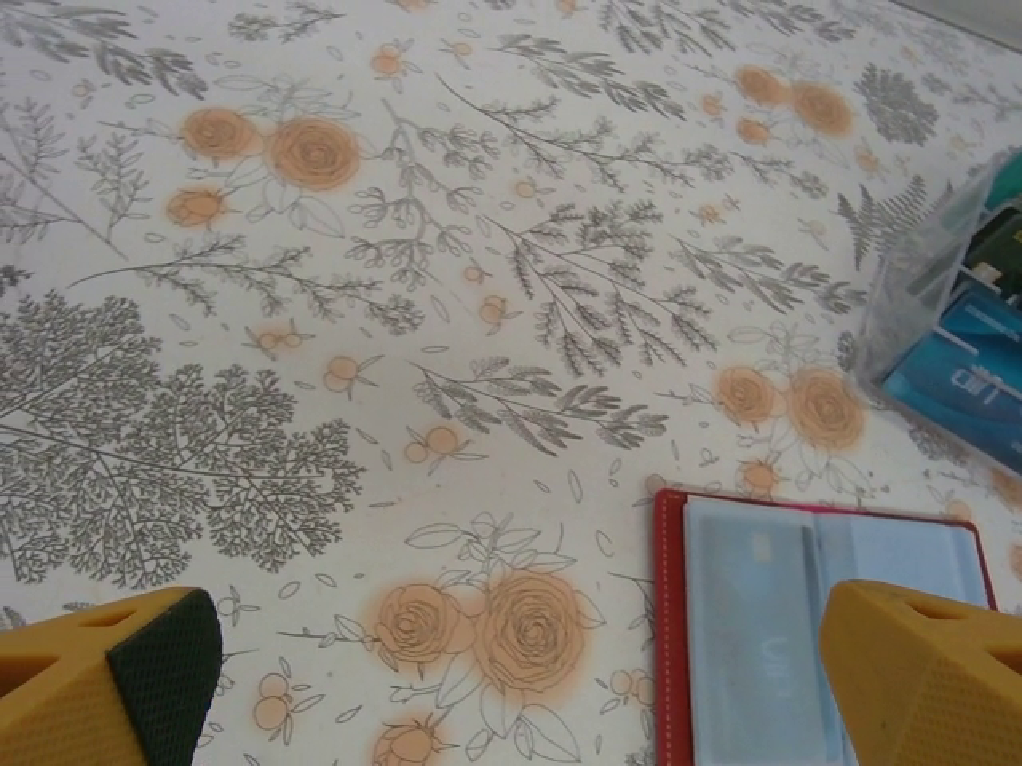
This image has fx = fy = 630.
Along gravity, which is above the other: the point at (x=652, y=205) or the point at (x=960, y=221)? The point at (x=960, y=221).
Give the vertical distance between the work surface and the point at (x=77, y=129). ~0 in.
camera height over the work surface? ~9 in.
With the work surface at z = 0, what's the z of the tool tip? ~5 in.
